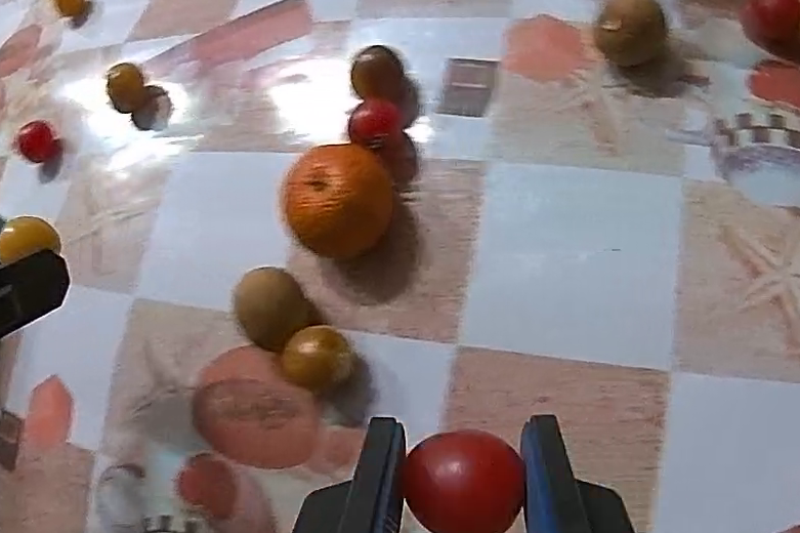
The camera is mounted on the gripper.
[request] To make 'the red cherry tomato seen at (460, 479) is ___ the camera than the orange seen at (334, 193)' true, which would you put in the blank, closer to or farther from?
[a] farther from
[b] closer to
[reply] b
[request] Bucketing x into two bins where bin 0 is the left half, which does the brown fruit seen at (271, 308) fall in, column 0 or column 1?
[a] column 1
[b] column 0
[reply] b
[request] If the image is cropped to the columns between its left edge and the red cherry tomato seen at (460, 479)'s center, is the orange seen at (334, 193)'s center inside the crop?
[a] no
[b] yes
[reply] b
[request] If the arm is centered on the brown fruit seen at (271, 308) and needs to be centered on the red cherry tomato seen at (460, 479), does it move left or right in the camera view?
[a] left
[b] right
[reply] b
[request] If y counts upward from the bottom of the image, does max(y of the orange seen at (334, 193), y of the brown fruit seen at (271, 308)) equal the y of the orange seen at (334, 193)?
[a] no
[b] yes
[reply] b
